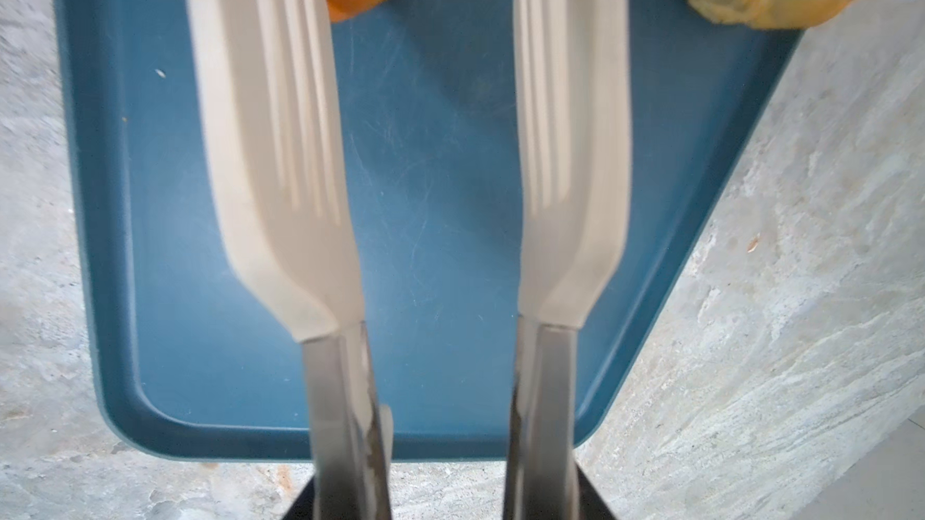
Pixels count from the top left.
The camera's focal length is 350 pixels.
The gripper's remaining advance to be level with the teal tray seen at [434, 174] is 0.087 meters.
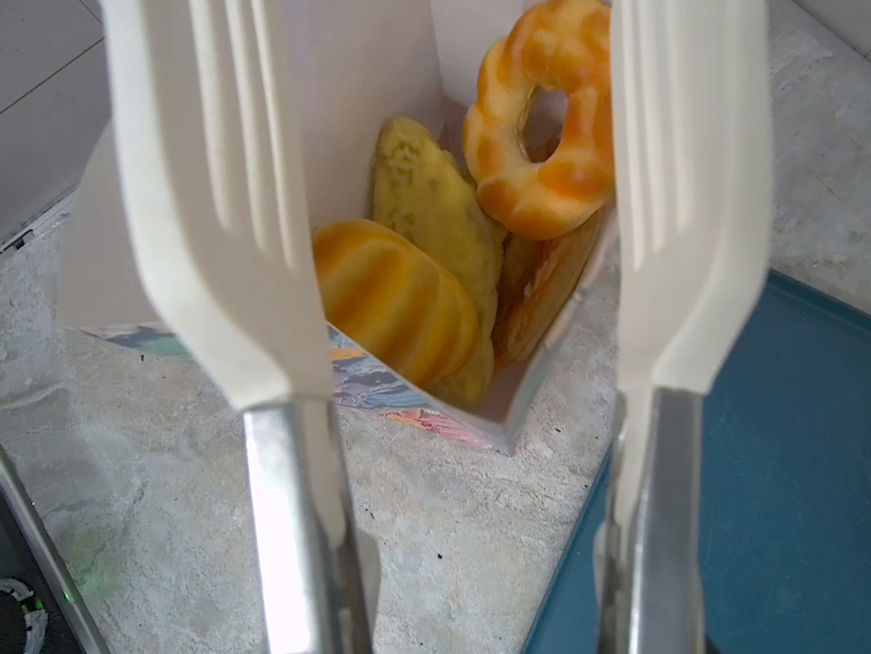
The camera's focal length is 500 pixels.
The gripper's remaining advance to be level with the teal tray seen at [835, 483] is 0.189 meters.
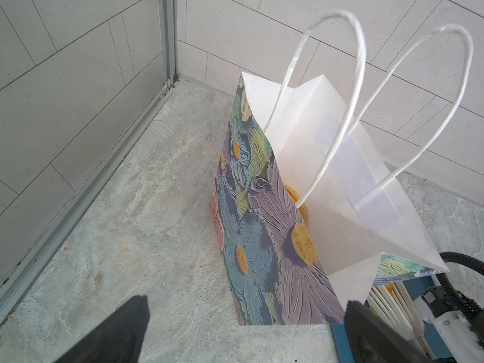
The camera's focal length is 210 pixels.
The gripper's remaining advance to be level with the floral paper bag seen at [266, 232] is 0.097 meters.
